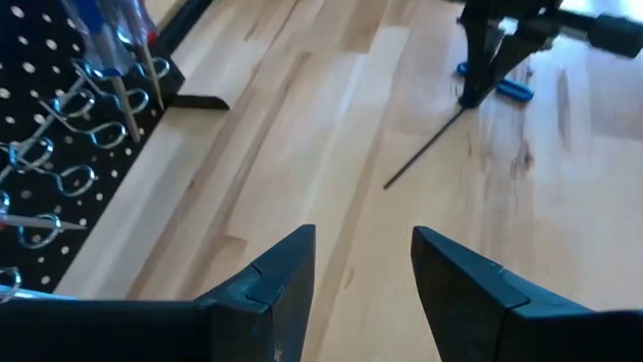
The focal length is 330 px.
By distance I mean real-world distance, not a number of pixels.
Query: Pixel [578, 34] from pixel [295, 118], distance? No need to be exact. Write numbers in words.
Result: two hundred fifty-three millimetres
Query: Looking at this photo, what's the depth of pixel [457, 171]? No need to be exact. Write numbers in words.
Result: two hundred eighty-eight millimetres
Query: What's the depth of pixel [411, 178] in this frame? No need to be exact. Write numbers in words.
Result: two hundred ninety-three millimetres
Query: Find the depth of pixel [469, 279]. No need to be exact. Write numbers in words.
Result: sixty-seven millimetres
Query: How much farther than pixel [295, 118] is pixel [236, 13] from the camera? No need to be exact. Write numbers in words.
Result: one hundred thirty-two millimetres
Query: Tell me the distance from the viewpoint to pixel [16, 249]. No need to be exact. Write numbers in words.
Result: two hundred forty-three millimetres
Query: Is pixel [578, 34] more than 140 millimetres from where the picture was taken? Reply YES or NO.
Result: YES
Query: Tell me the distance between pixel [16, 249] and pixel [236, 13]. No need to be exact. Write numbers in words.
Result: three hundred ninety-eight millimetres
